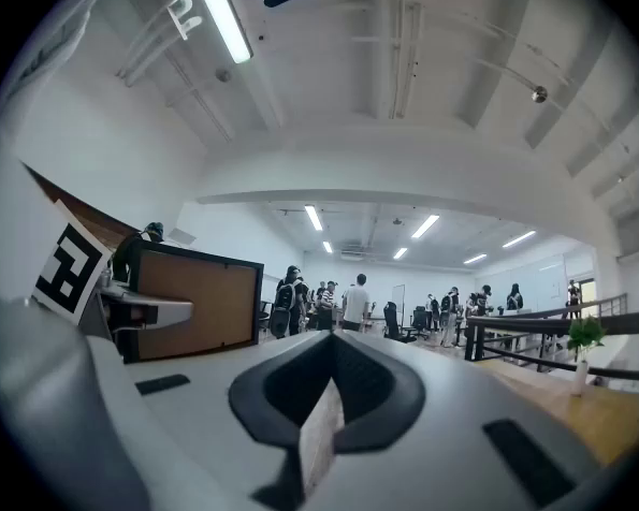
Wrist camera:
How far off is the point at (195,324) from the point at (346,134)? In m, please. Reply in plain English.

It's about 2.25 m.

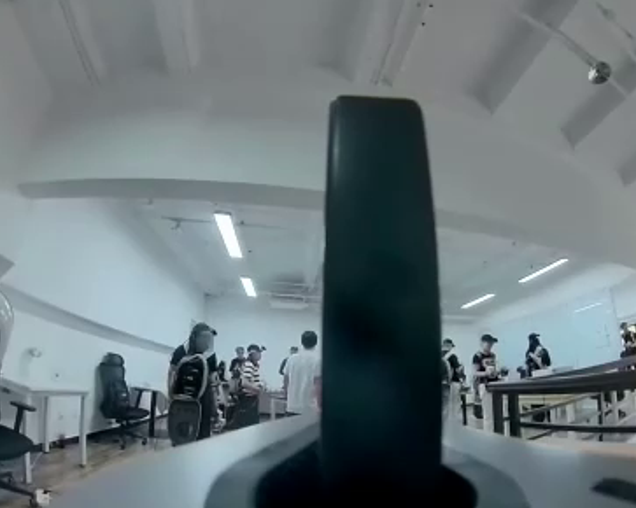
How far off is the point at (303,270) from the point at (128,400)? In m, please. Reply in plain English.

It's about 3.64 m.

